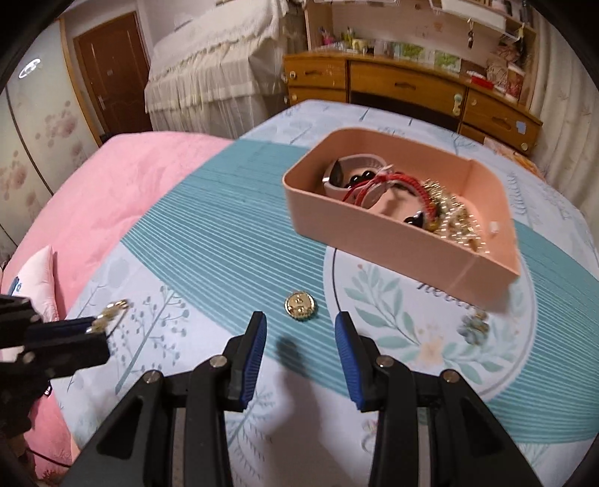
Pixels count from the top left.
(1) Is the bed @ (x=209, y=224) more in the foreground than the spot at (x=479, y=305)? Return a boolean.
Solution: false
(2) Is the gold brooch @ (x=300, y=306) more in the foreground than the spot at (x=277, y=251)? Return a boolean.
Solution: true
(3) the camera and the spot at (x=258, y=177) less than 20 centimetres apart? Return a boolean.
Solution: false
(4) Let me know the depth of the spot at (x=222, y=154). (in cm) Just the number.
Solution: 29.4
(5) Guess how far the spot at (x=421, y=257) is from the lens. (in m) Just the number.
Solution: 0.132
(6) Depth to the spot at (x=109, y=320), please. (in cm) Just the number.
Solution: 15.4
